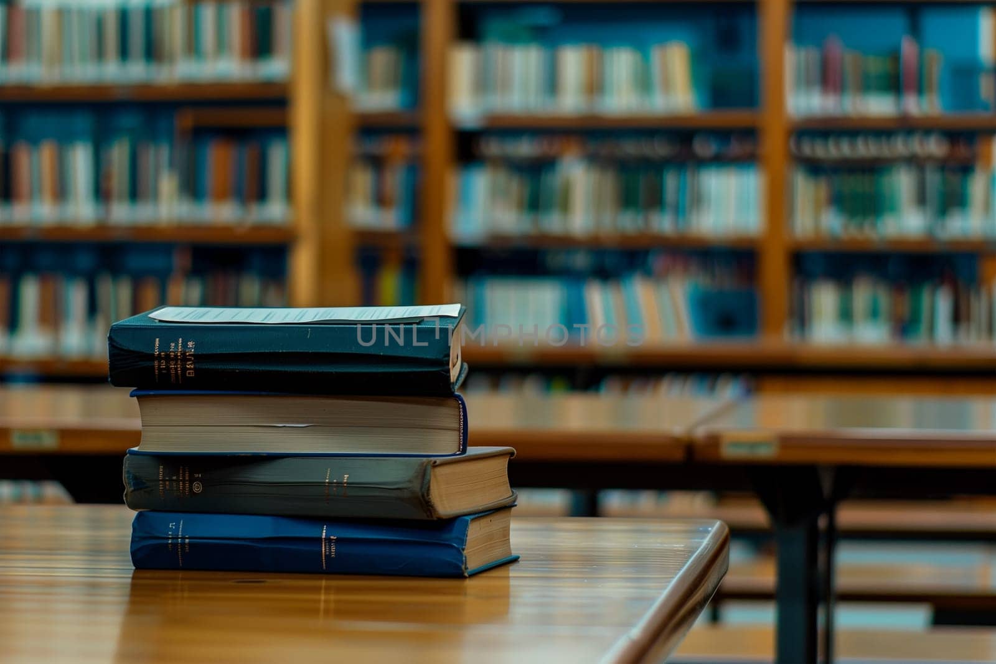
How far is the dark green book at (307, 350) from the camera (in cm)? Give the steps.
Endpoints: (107, 350), (461, 350)
Physical size ≈ 23.8 cm
Apparent size = 461 - 107 = 354 px
Focal length ≈ 2760 px
Depth = focal length × physical size / apparent size = 2760 × 23.8 / 354 = 185.6 cm
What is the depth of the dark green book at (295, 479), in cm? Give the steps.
Endpoints: (122, 486), (510, 484)
Physical size ≈ 26.1 cm
Apparent size = √((510 - 122)² + (486 - 484)²) = 388 px
Depth = focal length × physical size / apparent size = 2760 × 26.1 / 388 = 185.7 cm
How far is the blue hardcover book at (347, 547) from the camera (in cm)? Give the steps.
Endpoints: (130, 547), (508, 542)
Physical size ≈ 25.5 cm
Apparent size = √((508 - 130)² + (547 - 542)²) = 378 px
Depth = focal length × physical size / apparent size = 2760 × 25.5 / 378 = 186.2 cm
